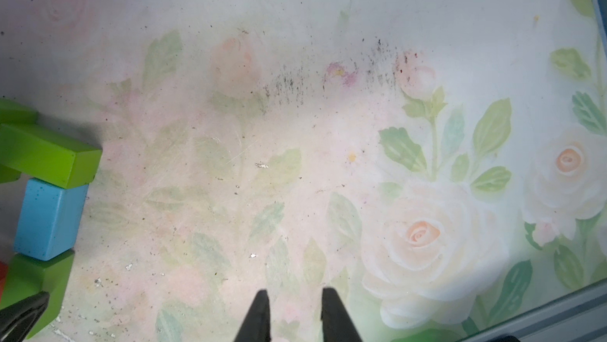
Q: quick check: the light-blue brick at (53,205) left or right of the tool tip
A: left
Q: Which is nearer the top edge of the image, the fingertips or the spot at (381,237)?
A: the spot at (381,237)
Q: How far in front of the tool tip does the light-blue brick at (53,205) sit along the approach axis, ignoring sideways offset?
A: 104 mm
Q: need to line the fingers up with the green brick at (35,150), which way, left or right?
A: left
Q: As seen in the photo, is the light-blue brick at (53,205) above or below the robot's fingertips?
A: above
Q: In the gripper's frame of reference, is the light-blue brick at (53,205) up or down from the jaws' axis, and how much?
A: 45 mm down
